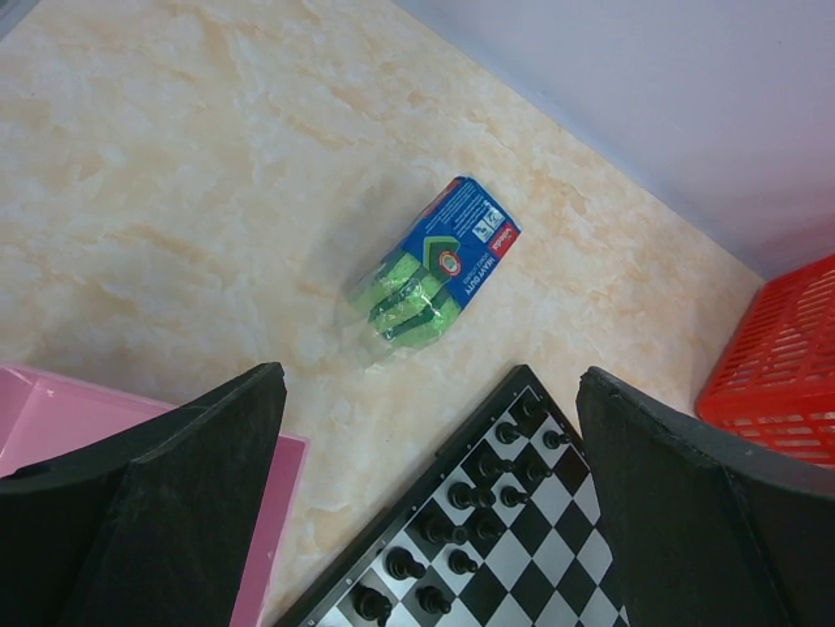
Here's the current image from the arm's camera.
(1) Horizontal alignment with the board at <540, 567> requires moving which way, left or right? Reply in plain English.
Solution: My answer: right.
(2) You're trying to reach the pink tray at <54, 414>. Move left or right? Reply in plain English.
Solution: Confirmed: left.
(3) How far away does the board at <540, 567> sit from the point where this was shot in centimeters? Reply in plain English.
Solution: Maybe 39.3 centimetres.
(4) Tell me the distance from the viewpoint to the pink tray at <54, 414>. Use centimeters. Reply in plain English.
Solution: Depth: 28.4 centimetres.
